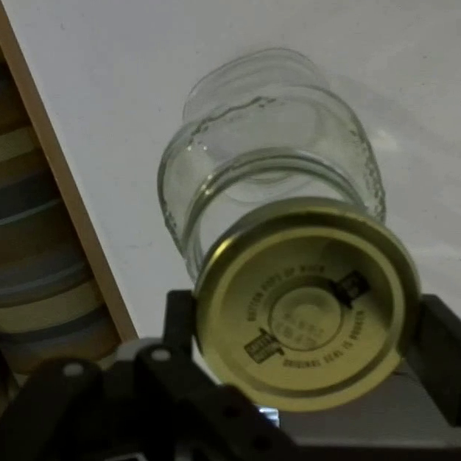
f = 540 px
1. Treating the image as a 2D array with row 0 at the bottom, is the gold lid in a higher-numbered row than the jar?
No
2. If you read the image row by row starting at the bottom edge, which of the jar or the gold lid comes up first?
The gold lid
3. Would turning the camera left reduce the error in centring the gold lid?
No
